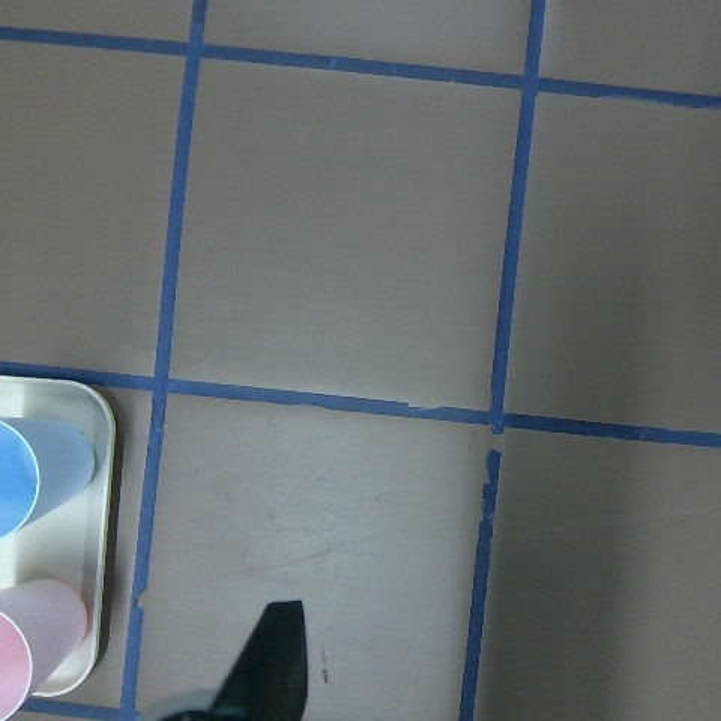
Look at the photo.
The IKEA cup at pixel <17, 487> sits 45 cm from the gripper's fingertips.
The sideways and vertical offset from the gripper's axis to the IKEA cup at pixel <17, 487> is 32 cm left and 6 cm down.
